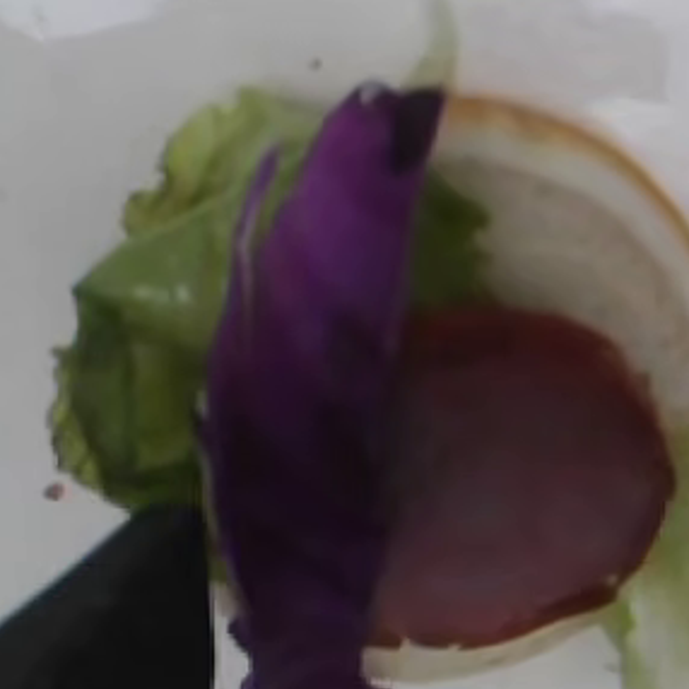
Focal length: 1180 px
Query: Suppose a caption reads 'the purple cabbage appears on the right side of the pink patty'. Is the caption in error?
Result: yes
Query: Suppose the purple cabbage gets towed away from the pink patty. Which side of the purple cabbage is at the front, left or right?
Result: left
